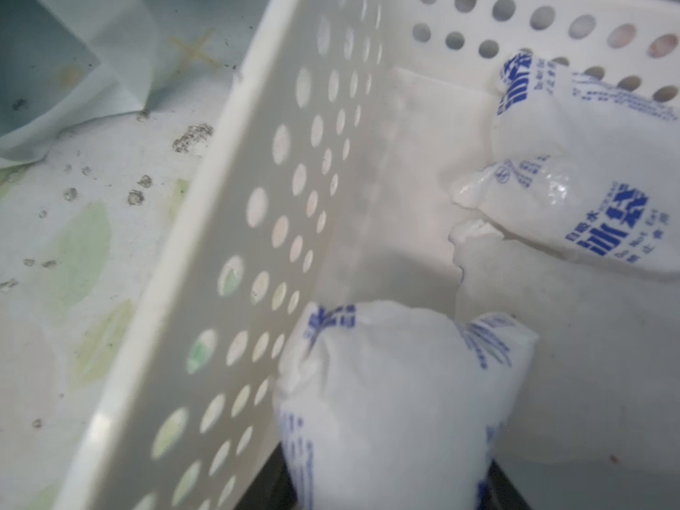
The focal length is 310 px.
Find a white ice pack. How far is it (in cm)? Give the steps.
Location: (611, 173)
Endpoints: (568, 252), (627, 91)
Apparent size = √((627 - 568)² + (252 - 91)²) = 171 px
Actual size ≈ 6.2 cm
Distance = focal length · actual size / apparent size = 310 · 6.2 / 171 = 11.2 cm
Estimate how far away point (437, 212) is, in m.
0.140
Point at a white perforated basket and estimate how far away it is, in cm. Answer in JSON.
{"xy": [318, 213], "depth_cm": 11.5}
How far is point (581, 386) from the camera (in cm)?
11.0
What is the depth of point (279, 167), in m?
0.079
